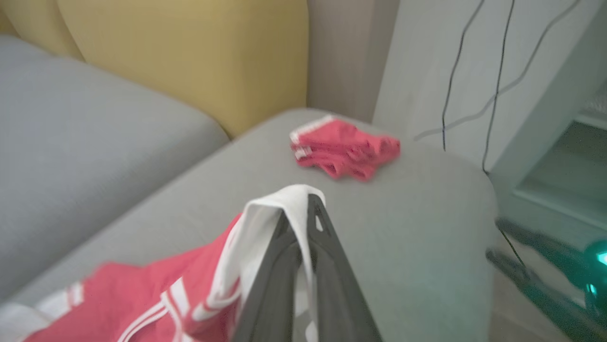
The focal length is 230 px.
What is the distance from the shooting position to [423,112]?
92.5cm

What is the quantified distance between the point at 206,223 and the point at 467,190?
1.456 ft

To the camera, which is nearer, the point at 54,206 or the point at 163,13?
the point at 54,206

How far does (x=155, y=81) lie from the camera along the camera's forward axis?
30.76 inches

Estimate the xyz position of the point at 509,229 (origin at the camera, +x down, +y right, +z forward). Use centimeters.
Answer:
(4.2, 18.0, 19.6)

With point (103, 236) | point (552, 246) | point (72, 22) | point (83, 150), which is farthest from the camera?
point (72, 22)

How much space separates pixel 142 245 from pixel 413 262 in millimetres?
359

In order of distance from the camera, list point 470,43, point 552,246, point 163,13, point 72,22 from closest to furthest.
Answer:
point 552,246 → point 163,13 → point 470,43 → point 72,22

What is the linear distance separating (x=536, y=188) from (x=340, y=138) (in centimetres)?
68.7

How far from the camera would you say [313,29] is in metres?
0.702

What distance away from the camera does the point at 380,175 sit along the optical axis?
1.360 feet

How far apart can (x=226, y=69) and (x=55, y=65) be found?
94.7 centimetres

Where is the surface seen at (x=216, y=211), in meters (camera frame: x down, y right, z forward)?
(0.045, -0.129, 0.343)

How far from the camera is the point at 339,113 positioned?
32.87 inches

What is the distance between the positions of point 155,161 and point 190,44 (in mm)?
321

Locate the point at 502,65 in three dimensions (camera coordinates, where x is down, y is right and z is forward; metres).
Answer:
(-0.373, 0.641, 0.716)

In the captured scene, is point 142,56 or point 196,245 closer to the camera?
point 196,245

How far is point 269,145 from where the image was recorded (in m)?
0.474

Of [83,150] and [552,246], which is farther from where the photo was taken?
[83,150]

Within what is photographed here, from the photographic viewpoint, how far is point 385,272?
288 mm

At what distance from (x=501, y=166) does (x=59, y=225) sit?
1.236 metres

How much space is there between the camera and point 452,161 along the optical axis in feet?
1.548

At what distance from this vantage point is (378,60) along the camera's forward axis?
0.790 metres
